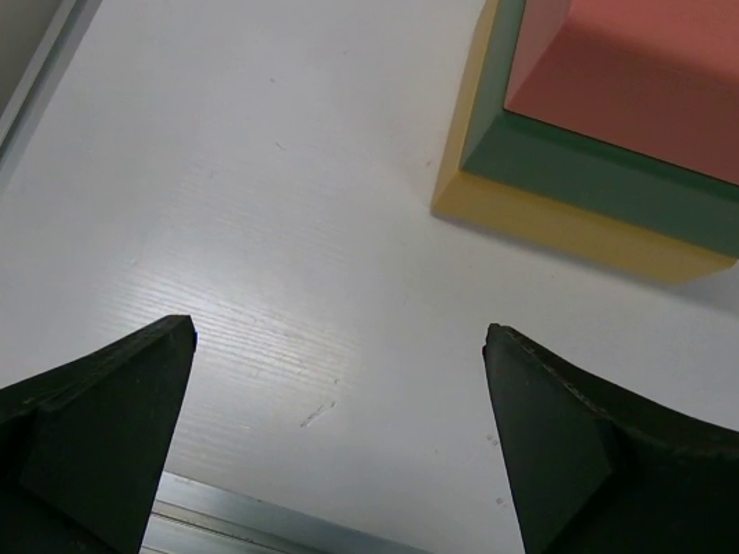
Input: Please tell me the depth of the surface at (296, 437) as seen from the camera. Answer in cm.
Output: 36.6
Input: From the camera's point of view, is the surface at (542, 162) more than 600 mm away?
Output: no
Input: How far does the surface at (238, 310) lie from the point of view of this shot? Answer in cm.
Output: 37.9
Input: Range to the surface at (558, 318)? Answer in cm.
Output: 40.8
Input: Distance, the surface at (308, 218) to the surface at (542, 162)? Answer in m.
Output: 0.175
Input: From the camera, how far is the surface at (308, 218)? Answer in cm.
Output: 40.0
